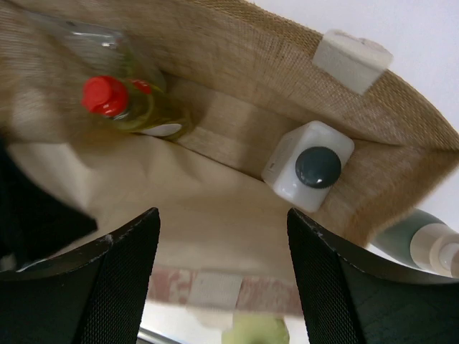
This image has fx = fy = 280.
Measure the sideways offset of the tan woven canvas bag at [237, 64] from the jaws. Give it in inches. Just the number. Positive means right.

0.5

